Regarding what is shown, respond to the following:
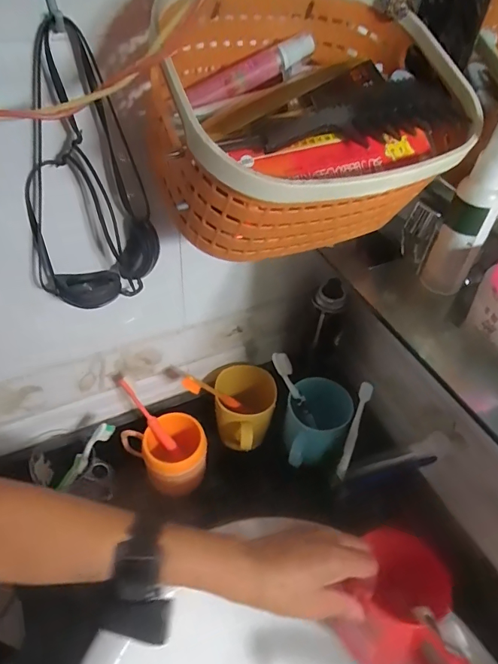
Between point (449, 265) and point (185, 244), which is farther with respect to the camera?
point (185, 244)

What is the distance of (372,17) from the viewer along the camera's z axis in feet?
1.090

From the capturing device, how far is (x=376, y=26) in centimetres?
33.8

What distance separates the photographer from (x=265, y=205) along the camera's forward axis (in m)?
0.245

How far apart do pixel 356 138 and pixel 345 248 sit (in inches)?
9.21

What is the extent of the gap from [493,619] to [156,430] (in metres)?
0.482

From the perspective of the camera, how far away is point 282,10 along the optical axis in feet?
1.065

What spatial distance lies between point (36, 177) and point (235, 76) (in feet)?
0.552

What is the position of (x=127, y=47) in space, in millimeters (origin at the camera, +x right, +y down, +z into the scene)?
(-85, -200, 306)

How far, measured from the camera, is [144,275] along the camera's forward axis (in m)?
0.405

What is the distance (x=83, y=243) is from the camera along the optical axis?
0.390 metres

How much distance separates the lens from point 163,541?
0.340 m

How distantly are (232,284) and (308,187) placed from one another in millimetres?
284

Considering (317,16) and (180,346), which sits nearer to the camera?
(317,16)

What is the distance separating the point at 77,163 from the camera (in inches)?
12.92

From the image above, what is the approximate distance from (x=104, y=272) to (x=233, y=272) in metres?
0.145

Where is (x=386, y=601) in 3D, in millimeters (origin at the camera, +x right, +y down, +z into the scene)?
(130, 254, 410)

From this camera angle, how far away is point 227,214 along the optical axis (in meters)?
0.259

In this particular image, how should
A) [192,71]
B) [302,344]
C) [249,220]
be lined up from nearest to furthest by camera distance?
1. [249,220]
2. [192,71]
3. [302,344]

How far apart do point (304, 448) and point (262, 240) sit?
338 mm

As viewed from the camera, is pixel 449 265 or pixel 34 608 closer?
pixel 449 265

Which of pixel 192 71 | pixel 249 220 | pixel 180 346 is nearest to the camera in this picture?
pixel 249 220

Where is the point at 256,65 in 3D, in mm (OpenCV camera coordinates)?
(5, -199, 325)
